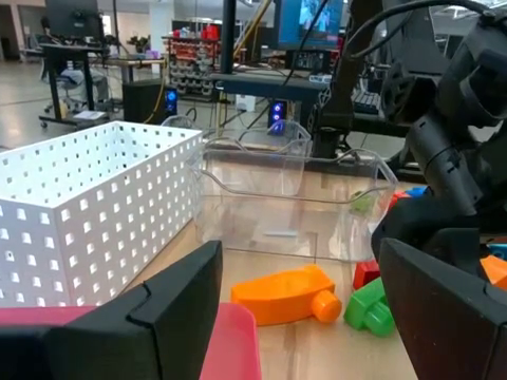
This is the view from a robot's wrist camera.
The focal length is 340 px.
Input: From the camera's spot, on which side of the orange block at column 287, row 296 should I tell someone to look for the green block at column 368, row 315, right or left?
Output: right
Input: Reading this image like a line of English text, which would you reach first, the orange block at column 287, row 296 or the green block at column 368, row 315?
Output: the orange block
